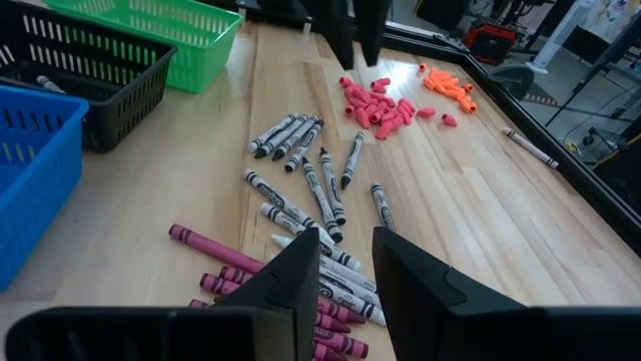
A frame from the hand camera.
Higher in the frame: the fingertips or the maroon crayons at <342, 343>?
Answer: The fingertips are higher in the frame.
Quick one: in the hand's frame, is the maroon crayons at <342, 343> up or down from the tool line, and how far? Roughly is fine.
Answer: It's 9 cm down in the gripper's frame.
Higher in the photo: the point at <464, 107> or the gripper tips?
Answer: In the photo, the point at <464, 107> appears higher than the gripper tips.
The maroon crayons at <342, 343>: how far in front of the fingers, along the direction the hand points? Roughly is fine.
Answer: 4 cm from the fingertips.
